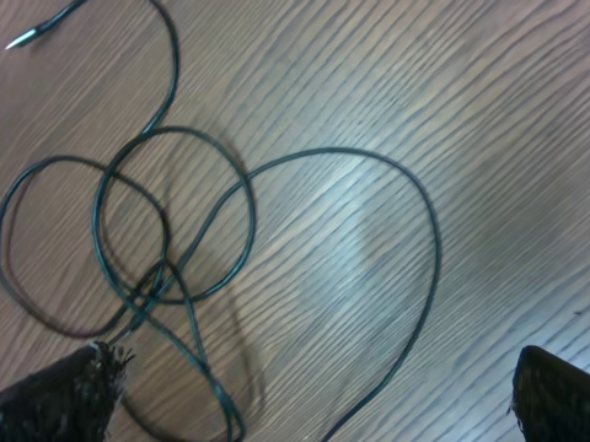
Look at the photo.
Question: How far do you reckon the surface at column 577, row 357 is from the surface at column 584, row 184?
Answer: 12.2 centimeters

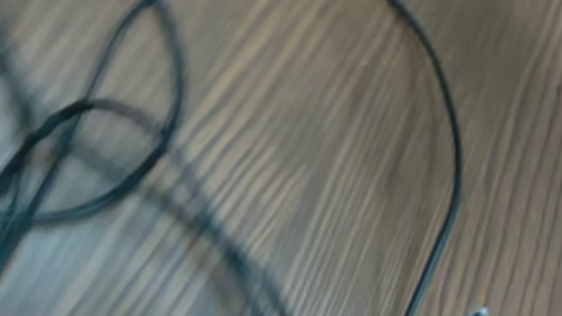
Question: How far do you reckon the surface at column 330, row 88 is from the surface at column 421, row 26?
Answer: 7.9 centimeters

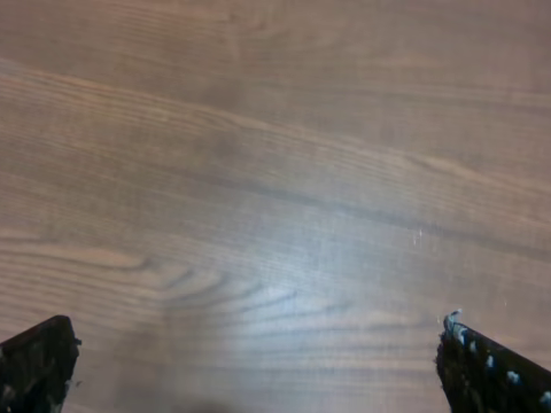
Question: How far do you reckon the surface at column 33, row 303 is from the surface at column 328, row 161?
Answer: 29.3 centimeters

